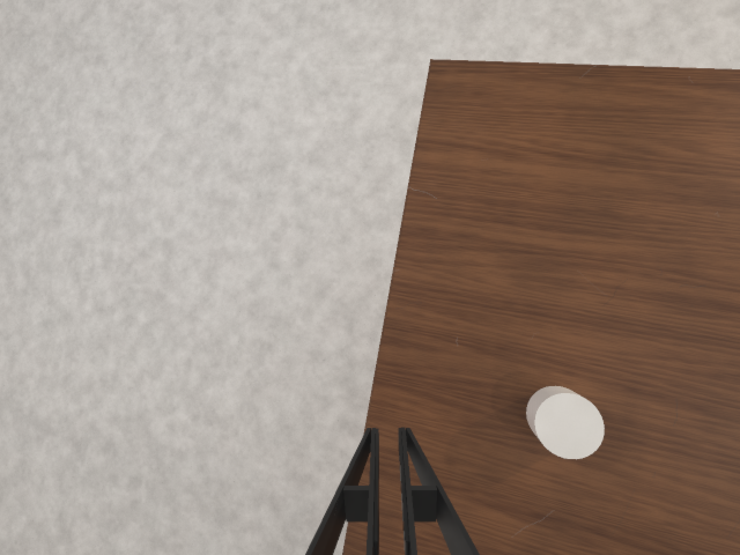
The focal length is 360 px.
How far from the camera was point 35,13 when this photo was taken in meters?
1.667

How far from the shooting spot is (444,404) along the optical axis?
0.243 meters

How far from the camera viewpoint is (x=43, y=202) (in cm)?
154.0

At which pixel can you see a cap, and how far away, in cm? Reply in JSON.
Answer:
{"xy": [564, 422], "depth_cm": 20.8}

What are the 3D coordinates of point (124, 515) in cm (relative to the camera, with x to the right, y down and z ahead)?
(-90.5, 87.5, 131.3)

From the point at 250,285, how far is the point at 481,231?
1.180 m

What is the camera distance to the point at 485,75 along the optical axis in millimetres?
261

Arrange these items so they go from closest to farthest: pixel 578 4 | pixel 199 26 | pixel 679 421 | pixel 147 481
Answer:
1. pixel 679 421
2. pixel 578 4
3. pixel 147 481
4. pixel 199 26

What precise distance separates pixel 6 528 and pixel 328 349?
1.503 meters

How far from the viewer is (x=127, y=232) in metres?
1.439

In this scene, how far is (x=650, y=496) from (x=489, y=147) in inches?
9.58

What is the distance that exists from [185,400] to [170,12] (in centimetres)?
159.8

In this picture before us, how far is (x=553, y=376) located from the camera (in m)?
0.232

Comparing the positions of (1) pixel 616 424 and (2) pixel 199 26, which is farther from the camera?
(2) pixel 199 26

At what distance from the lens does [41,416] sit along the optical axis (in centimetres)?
142.9

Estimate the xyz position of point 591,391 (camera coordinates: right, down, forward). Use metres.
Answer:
(0.141, 0.072, 0.227)

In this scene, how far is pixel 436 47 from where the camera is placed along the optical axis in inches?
49.70

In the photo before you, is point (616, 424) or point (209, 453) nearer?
point (616, 424)
